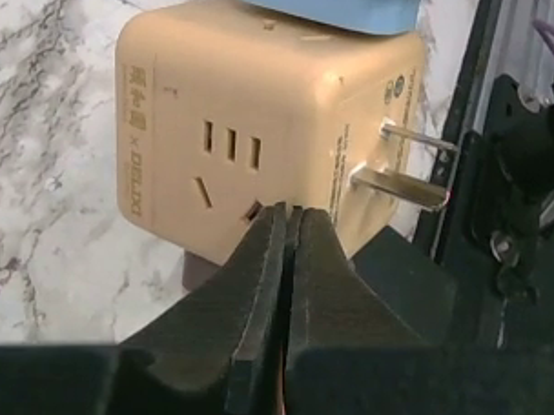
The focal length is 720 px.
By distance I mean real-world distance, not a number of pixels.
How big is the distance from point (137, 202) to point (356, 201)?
0.173 ft

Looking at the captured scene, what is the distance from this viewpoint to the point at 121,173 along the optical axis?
17.4 cm

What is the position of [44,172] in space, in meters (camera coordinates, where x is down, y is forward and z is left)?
(-0.019, 0.364, 0.115)

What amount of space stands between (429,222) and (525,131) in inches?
4.73

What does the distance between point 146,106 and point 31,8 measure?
10.56 inches

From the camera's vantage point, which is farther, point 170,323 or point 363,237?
point 363,237

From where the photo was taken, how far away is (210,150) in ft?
0.52

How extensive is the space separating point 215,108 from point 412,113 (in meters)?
0.06

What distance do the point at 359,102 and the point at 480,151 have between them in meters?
0.44

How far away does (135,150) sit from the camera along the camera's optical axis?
168 mm

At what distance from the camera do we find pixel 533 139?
21.44 inches

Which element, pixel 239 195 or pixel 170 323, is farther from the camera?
pixel 239 195

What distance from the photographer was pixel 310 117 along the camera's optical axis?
0.14 meters

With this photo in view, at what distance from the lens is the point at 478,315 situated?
91 millimetres

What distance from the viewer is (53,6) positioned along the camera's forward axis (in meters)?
0.40

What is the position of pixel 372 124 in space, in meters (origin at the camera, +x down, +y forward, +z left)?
(-0.019, 0.159, -0.022)

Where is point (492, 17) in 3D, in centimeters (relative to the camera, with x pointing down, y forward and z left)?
(-18.8, 67.9, -21.4)

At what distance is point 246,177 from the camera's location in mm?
152

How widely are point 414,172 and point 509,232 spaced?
9.4cm

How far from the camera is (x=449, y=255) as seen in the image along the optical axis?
507 mm
